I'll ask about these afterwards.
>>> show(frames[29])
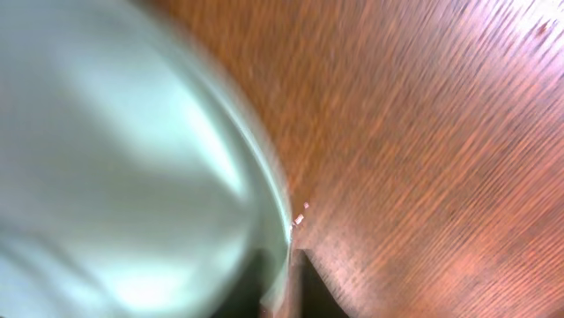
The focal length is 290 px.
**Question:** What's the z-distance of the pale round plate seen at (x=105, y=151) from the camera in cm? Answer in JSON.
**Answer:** {"value_cm": 11.8}

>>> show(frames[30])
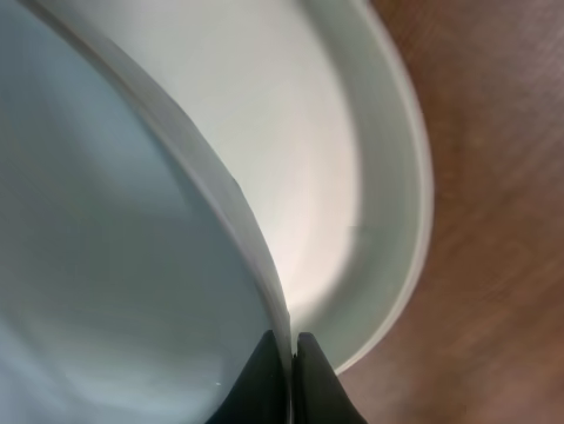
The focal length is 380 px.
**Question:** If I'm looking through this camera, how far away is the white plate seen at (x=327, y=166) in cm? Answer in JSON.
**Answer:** {"value_cm": 13.5}

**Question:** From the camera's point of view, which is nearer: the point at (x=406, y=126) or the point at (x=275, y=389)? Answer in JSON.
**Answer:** {"value": "point at (x=275, y=389)"}

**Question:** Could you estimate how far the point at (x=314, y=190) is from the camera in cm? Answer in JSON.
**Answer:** {"value_cm": 14.0}

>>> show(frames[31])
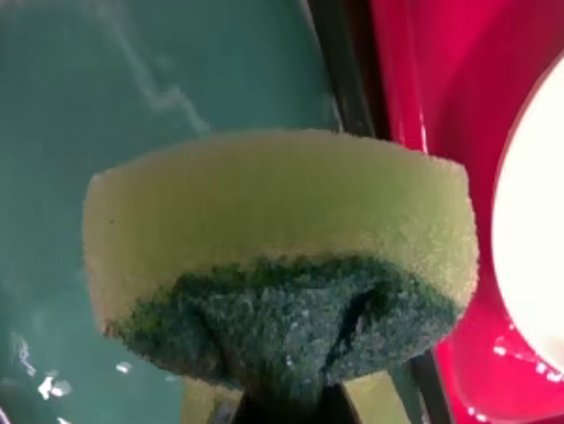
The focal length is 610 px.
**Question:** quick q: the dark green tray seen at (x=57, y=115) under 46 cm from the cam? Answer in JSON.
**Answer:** {"value": true}

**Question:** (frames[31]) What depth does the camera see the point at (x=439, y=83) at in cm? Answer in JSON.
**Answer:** {"value_cm": 22.9}

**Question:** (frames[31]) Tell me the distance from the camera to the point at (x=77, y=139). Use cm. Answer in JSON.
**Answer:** {"value_cm": 22.4}

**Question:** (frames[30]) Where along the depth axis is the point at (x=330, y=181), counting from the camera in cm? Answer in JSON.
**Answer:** {"value_cm": 13.8}

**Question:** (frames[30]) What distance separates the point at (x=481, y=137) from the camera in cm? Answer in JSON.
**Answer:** {"value_cm": 12.0}

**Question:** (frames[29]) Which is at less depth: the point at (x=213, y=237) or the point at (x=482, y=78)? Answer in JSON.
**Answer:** {"value": "point at (x=482, y=78)"}

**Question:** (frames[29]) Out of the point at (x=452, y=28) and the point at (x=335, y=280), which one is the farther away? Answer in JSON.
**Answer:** {"value": "point at (x=335, y=280)"}

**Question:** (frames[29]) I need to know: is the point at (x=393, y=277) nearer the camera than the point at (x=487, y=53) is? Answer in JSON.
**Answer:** {"value": false}

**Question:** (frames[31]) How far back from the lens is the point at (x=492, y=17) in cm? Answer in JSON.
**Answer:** {"value_cm": 22.2}

